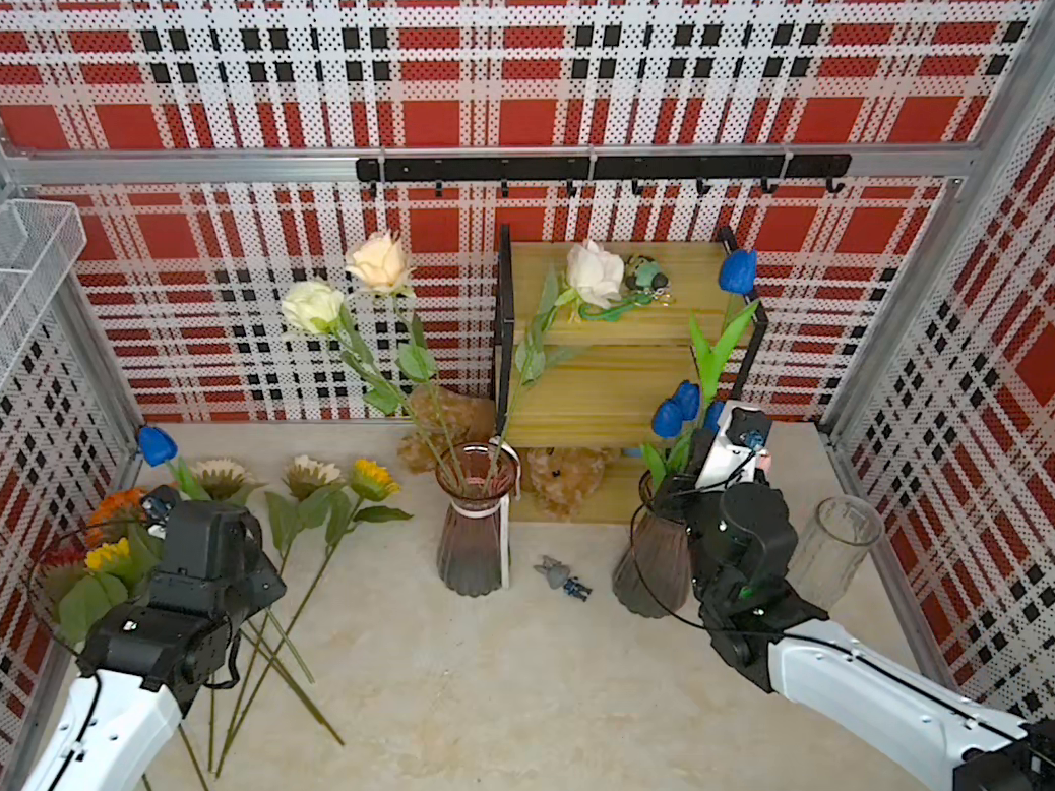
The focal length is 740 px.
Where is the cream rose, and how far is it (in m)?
(380, 259), 0.778 m
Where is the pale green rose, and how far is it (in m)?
(315, 305), 0.802 m
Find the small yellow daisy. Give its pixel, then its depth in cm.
(122, 547), 101.3 cm
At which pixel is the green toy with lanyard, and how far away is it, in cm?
(644, 283), 89.4 cm
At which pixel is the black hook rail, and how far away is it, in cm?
(702, 169), 91.1 cm
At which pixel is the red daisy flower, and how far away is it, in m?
(58, 569), 1.008 m
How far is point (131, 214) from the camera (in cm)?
98.9
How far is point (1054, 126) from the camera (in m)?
0.83
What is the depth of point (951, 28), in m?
0.82
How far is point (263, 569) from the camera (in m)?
0.70
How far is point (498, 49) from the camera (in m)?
0.83
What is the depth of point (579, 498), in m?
1.07
